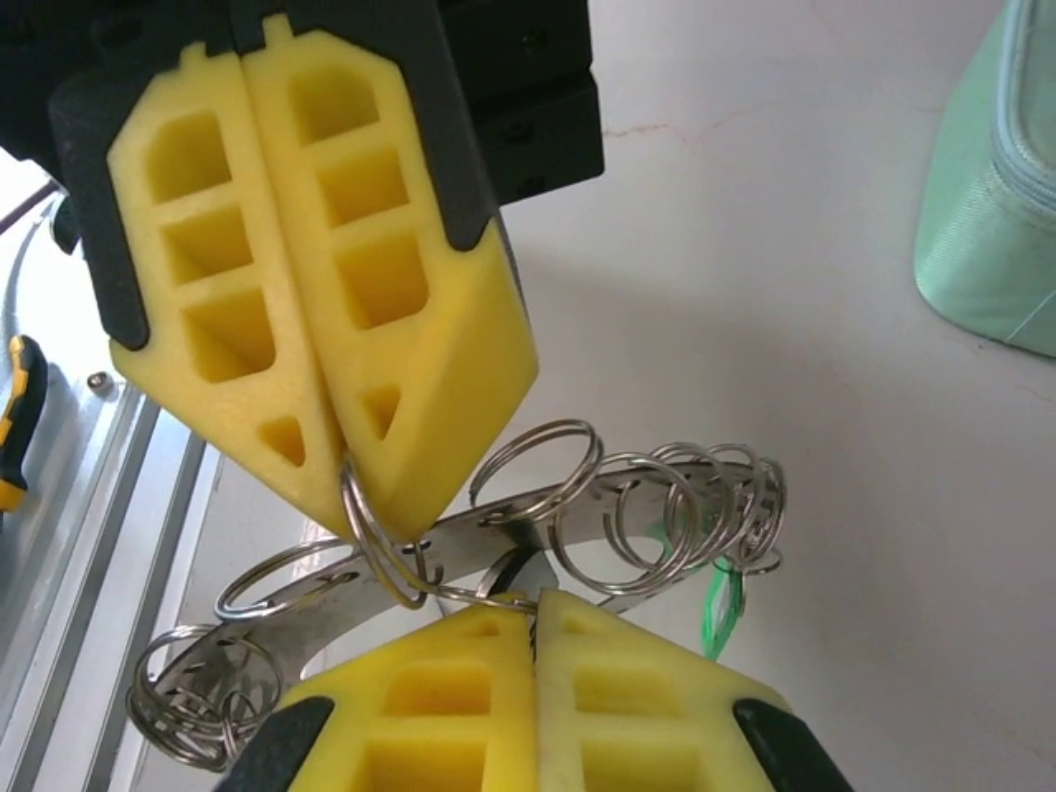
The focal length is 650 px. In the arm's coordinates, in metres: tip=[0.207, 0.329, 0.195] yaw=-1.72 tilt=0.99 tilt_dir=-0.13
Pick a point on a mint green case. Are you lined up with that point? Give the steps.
Mint green case: pixel (984, 256)
Spot straight below the gripper: (539, 714)
Error right in the picture ≈ 0.205 m
Error up in the picture ≈ 0.186 m
Picture right, in the arm's axes = (cos(yaw), sin(yaw)) = (cos(-1.72), sin(-1.72)) = (-0.149, -0.989)
Picture up, in the arm's axes = (-sin(yaw), cos(yaw)) = (0.989, -0.149)
Move = error right * picture right + error up * picture up = 0.205 * (-0.149, -0.989) + 0.186 * (0.989, -0.149) = (0.153, -0.230) m
Goal = tip + move = (0.207, 0.329) + (0.153, -0.230) = (0.360, 0.099) m
Distance to move = sqrt(0.153^2 + (-0.230)^2) = 0.276 m
Lined up (within 0.02 m)? 0.276 >= 0.02, so no
